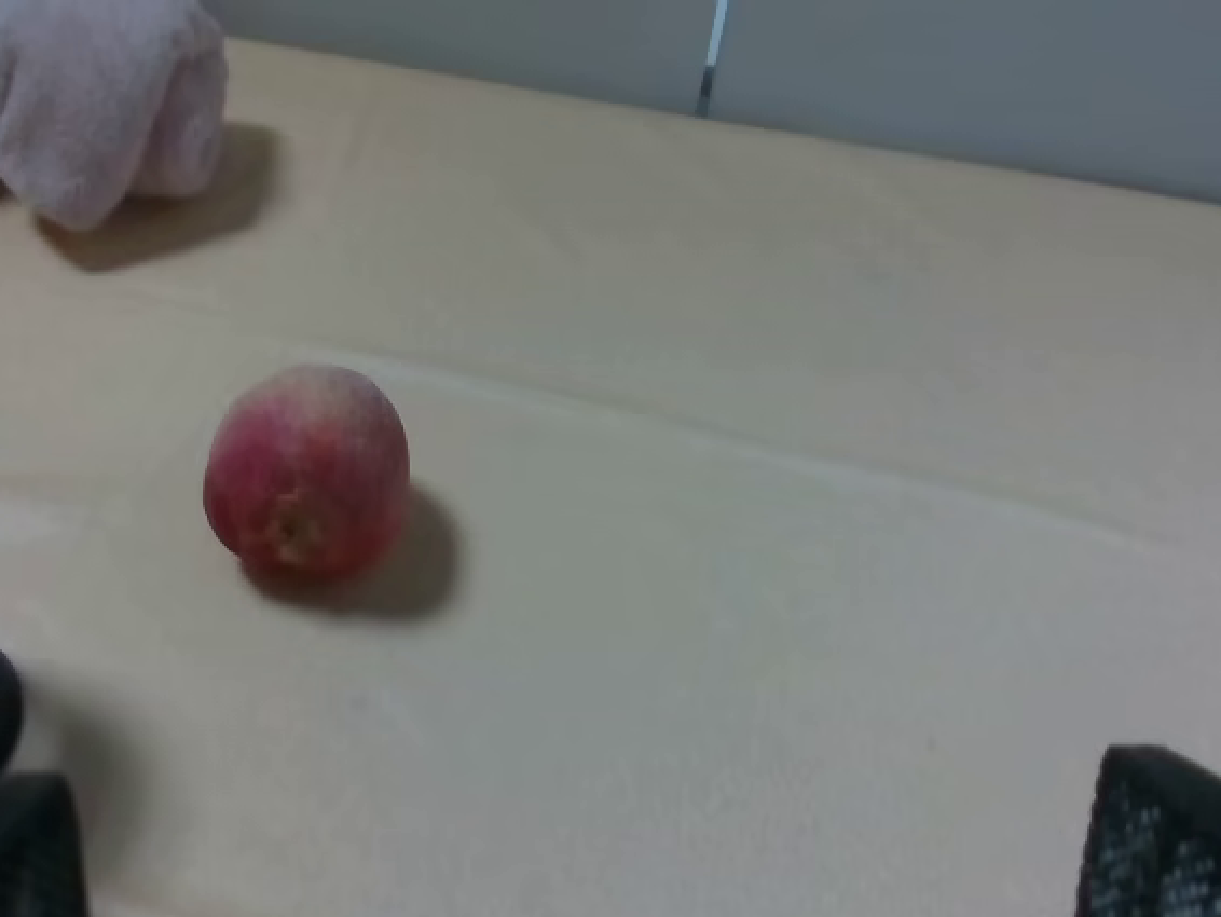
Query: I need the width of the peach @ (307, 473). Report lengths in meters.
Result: 0.066 meters
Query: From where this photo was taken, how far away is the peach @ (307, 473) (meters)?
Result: 0.415 meters
